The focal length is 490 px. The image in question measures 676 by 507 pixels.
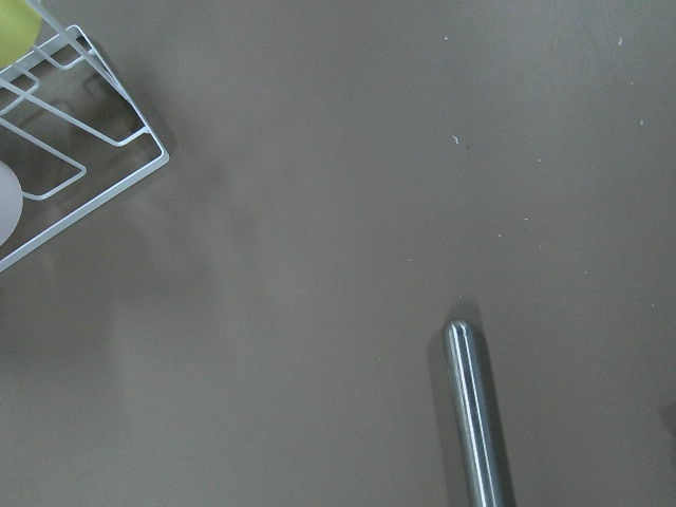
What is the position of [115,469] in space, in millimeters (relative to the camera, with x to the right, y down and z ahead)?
(-167, 160, 367)

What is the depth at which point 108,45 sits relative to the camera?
1.316 ft

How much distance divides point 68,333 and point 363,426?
238mm

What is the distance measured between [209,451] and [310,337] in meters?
0.113

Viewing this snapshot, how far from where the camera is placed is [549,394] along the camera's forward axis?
14.89 inches

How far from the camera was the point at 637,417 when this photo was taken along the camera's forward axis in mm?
377

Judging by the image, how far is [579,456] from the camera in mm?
374

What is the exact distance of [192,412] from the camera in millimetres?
372

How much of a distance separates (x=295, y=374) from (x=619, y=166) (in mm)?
308

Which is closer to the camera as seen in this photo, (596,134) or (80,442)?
(80,442)

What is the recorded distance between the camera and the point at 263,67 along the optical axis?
401 mm

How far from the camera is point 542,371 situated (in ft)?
1.247

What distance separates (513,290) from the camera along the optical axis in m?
0.386

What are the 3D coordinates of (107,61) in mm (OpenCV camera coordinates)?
(-189, -159, 400)

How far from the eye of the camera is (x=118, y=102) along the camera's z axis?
0.394 m

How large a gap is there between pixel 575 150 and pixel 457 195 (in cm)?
10.4

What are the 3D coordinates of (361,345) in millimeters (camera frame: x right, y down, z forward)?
(18, 69, 380)

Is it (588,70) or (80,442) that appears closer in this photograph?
(80,442)

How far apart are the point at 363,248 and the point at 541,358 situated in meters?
0.162

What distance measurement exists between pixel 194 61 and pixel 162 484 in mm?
331
